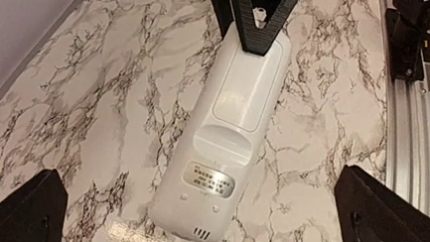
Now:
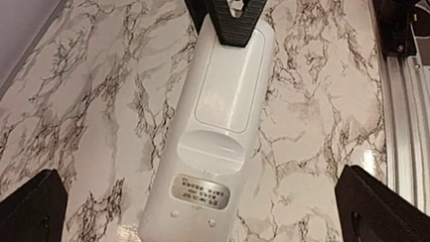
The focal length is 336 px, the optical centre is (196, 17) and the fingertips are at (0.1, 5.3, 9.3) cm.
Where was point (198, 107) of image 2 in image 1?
[216, 104]
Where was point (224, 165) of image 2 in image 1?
[233, 158]
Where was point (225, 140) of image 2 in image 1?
[237, 136]
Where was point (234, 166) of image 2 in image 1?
[242, 160]
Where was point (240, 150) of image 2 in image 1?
[249, 148]
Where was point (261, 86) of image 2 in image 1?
[274, 93]
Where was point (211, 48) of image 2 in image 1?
[233, 53]
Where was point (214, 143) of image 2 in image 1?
[226, 138]
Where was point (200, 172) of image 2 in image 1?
[211, 162]
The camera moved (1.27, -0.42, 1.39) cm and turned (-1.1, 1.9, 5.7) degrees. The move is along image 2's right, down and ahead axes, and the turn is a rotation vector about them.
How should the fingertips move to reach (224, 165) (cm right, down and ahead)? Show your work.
In image 1: (233, 158)
Lens distortion: too large to triangulate
Depth ≈ 15.0 cm
Right of the camera ≈ 1.3 cm
Down from the camera ≈ 7.1 cm
Offset = (right, down, depth) − fingertips = (1.3, 7.1, 15.0) − (0.1, 5.3, 9.3) = (1.2, 1.8, 5.7) cm
If I closed now, would that point be between the fingertips? no
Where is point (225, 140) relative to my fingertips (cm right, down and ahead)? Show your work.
In image 1: (237, 136)
Lens distortion: too large to triangulate
Depth ≈ 15.6 cm
Right of the camera ≈ 1.4 cm
Down from the camera ≈ 6.0 cm
Offset = (right, down, depth) − fingertips = (1.4, 6.0, 15.6) − (0.1, 5.3, 9.3) = (1.3, 0.7, 6.3) cm
If I closed now, would that point be between the fingertips? no
